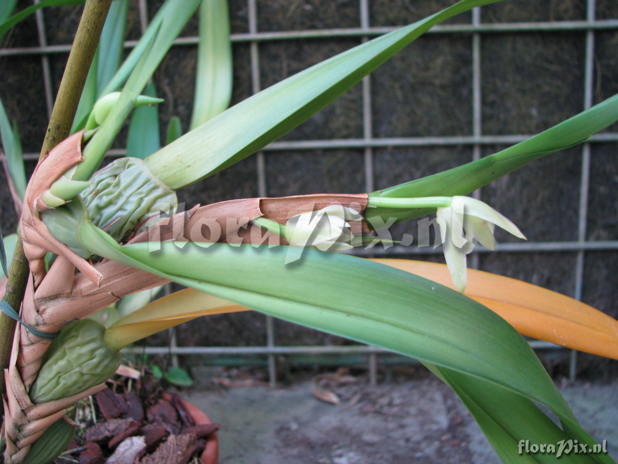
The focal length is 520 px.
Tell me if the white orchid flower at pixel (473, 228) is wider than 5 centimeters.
no

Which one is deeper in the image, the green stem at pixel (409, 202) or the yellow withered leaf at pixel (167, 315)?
The yellow withered leaf.

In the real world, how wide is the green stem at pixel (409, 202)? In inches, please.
Probably around 0.2 inches.

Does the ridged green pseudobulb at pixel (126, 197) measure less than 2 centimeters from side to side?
no

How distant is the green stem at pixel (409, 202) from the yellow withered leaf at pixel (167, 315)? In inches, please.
Best guess: 5.8 inches.

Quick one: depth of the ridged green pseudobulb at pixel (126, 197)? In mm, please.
Roughly 254 millimeters from the viewpoint.

